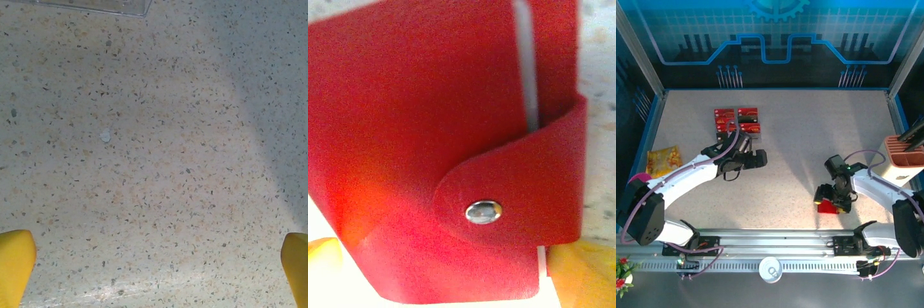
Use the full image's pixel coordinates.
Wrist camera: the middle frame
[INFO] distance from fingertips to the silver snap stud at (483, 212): 0.027 m
